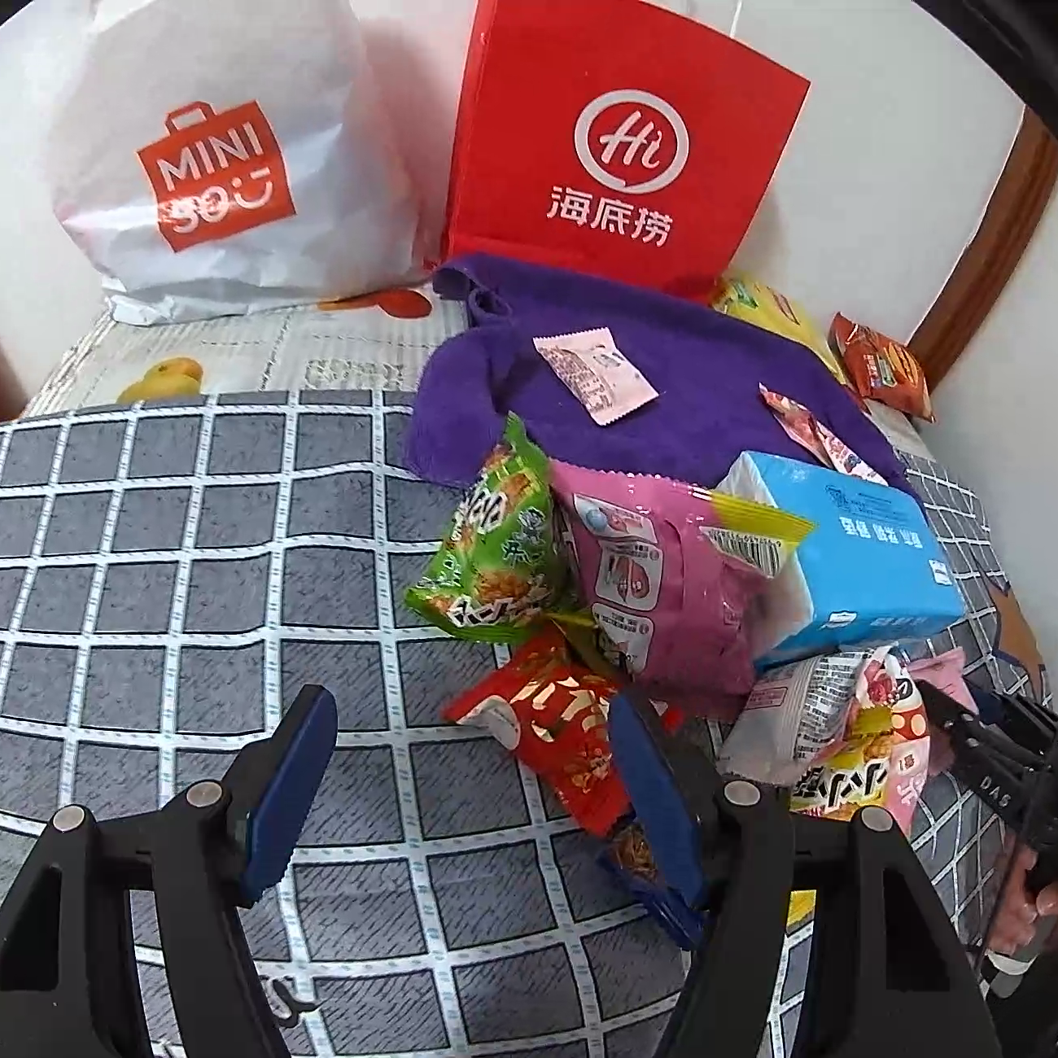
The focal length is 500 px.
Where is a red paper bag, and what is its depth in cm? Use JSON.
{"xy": [620, 154], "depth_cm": 24.7}
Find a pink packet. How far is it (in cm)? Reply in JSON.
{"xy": [652, 586], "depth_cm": 14.7}
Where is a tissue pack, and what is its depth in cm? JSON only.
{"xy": [855, 554], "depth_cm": 17.0}
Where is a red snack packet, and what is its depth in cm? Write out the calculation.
Pixel: (554, 732)
Edges: (529, 769), (603, 676)
Size in pixels = √((603 - 529)² + (769 - 676)²) = 119 px
Real size ≈ 3.9 cm
Depth = focal length × real size / size in pixels = 500 × 3.9 / 119 = 16.4 cm
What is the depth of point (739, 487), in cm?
20.3
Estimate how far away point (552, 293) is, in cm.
33.3
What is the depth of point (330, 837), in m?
0.136
